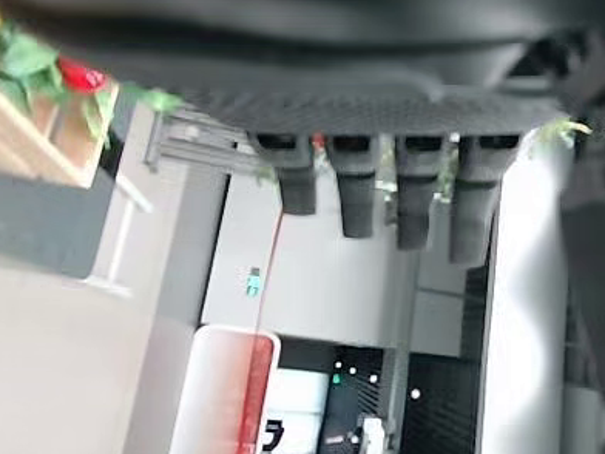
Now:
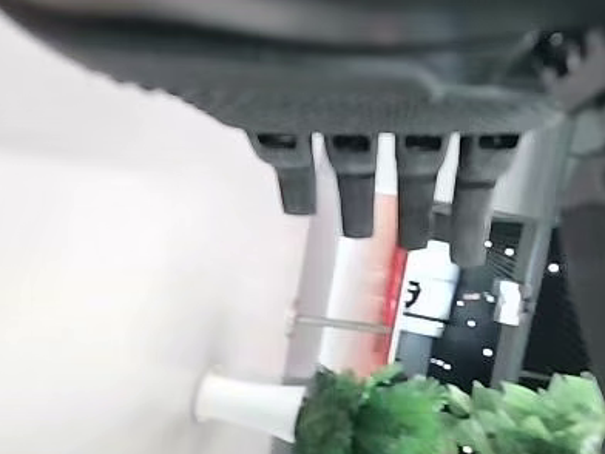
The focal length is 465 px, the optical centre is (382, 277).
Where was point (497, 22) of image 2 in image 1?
on the gripper
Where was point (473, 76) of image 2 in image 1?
on the gripper
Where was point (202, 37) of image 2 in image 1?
on the gripper
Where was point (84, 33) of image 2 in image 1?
on the gripper
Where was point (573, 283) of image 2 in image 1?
on the gripper
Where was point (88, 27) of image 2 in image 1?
on the gripper
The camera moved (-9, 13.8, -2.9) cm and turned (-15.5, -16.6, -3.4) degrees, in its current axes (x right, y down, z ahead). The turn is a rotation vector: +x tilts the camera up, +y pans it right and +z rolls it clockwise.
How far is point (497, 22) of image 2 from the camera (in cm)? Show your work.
Match in image 1: it moves with the camera, so can't triangulate
Depth: about 5.4 cm
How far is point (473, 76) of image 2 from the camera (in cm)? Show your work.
Match in image 1: it moves with the camera, so can't triangulate
Depth: about 6.3 cm
